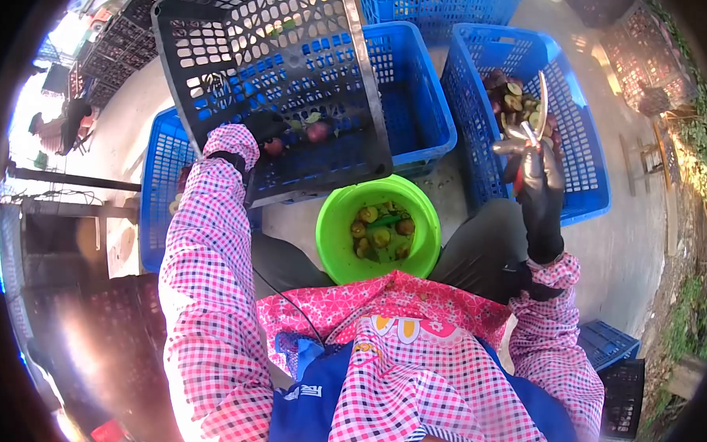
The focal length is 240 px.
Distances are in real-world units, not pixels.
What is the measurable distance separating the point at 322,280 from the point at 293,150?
1.159ft

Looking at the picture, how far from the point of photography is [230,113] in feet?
1.812

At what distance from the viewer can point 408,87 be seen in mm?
669

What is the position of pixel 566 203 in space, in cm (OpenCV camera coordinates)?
(67.4, -5.7, 54.5)

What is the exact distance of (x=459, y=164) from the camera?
70.1 cm

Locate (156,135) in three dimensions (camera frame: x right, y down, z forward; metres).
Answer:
(-0.720, -0.307, 0.616)

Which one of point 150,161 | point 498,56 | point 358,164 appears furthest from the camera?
point 150,161

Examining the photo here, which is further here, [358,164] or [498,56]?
[498,56]

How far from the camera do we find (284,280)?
1.546 ft

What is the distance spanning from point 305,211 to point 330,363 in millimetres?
638

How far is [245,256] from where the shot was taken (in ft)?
1.045

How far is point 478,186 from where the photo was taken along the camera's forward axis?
59.6 cm

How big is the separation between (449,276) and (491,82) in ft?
2.169

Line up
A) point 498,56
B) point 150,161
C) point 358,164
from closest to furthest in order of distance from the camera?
point 358,164 < point 498,56 < point 150,161

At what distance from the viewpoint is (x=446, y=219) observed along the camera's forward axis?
73.0cm

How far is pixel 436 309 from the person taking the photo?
396 millimetres

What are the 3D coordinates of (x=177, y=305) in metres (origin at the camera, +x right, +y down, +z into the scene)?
(-0.178, 0.083, 0.184)

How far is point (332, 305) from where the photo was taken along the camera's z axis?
0.443 meters

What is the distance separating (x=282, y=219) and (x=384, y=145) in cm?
57.0

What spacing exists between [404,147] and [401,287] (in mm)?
480

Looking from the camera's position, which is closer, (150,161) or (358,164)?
(358,164)

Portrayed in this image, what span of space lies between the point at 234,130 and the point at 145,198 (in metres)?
0.603
